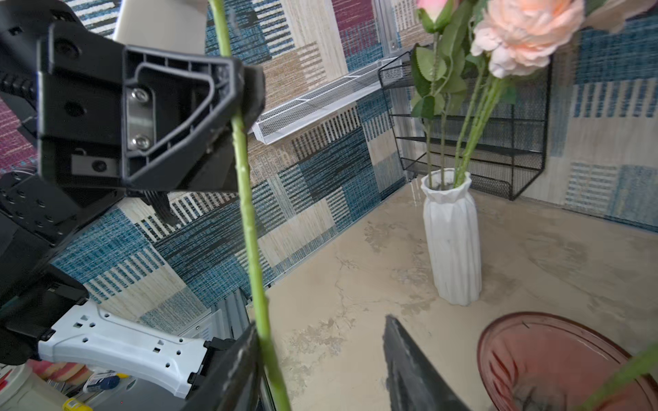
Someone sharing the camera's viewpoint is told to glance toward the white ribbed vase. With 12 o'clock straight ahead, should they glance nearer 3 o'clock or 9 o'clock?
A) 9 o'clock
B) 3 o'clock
B) 3 o'clock
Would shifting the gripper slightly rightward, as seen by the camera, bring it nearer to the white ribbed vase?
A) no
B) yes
B) yes
